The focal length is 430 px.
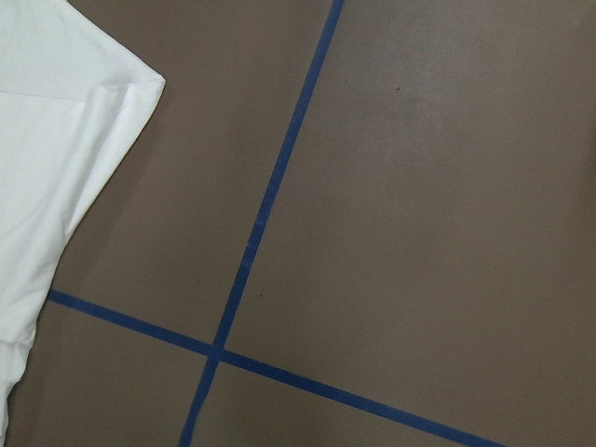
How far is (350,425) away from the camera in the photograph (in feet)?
1.153

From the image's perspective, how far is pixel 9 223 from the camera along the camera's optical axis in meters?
0.377

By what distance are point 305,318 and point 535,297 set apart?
19.1 centimetres

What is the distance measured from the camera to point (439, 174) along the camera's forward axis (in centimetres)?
37.0

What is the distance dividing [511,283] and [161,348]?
0.298m

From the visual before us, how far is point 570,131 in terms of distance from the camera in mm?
370

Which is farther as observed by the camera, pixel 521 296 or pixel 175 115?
pixel 175 115

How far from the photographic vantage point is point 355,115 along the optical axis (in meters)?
0.379

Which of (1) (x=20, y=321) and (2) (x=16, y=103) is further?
(2) (x=16, y=103)

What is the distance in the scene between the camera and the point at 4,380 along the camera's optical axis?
1.154 ft

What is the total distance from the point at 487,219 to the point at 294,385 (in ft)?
0.700

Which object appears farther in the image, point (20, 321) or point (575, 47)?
point (575, 47)

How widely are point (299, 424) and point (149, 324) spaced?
5.91 inches

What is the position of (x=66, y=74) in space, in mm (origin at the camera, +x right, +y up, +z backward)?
(-213, 135, -393)

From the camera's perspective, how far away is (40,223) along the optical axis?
1.184 feet

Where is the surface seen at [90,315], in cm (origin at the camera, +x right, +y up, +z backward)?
(-17.8, -8.0, -36.8)

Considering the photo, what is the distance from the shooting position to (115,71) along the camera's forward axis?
1.281ft

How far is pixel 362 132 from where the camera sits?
0.377 meters

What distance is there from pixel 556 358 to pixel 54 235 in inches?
16.79

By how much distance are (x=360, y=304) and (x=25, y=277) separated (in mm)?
278

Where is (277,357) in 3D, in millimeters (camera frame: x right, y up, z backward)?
(-18, -113, -359)
